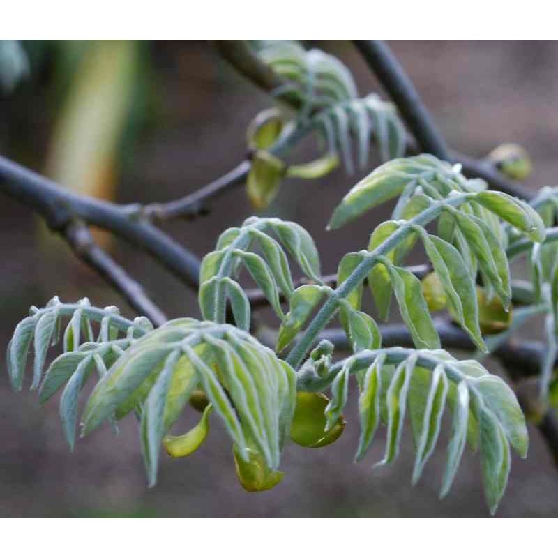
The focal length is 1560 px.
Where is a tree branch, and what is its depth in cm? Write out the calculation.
Position in the image: (326, 280)
Edges: (248, 296), (431, 266)
Size in pixels = √((431 − 248)² + (296 − 266)²) = 185 px
Physical size ≈ 4.3 cm
Distance = focal length × physical size ÷ size in pixels = 1560 × 4.3 ÷ 185 = 36.3 cm
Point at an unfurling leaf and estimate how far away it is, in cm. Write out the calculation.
Position in the image: (413, 308)
Edges: (394, 266), (430, 348)
Size in pixels = √((430 − 394)² + (348 − 266)²) = 90 px
Physical size ≈ 1.6 cm
Distance = focal length × physical size ÷ size in pixels = 1560 × 1.6 ÷ 90 = 27.7 cm
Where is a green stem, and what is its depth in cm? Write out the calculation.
Position in the image: (363, 275)
Edges: (286, 359), (464, 193)
Size in pixels = √((464 − 286)² + (359 − 193)²) = 243 px
Physical size ≈ 4.3 cm
Distance = focal length × physical size ÷ size in pixels = 1560 × 4.3 ÷ 243 = 27.6 cm
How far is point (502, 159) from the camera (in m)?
0.510
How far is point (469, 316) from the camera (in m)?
0.280
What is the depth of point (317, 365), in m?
0.270
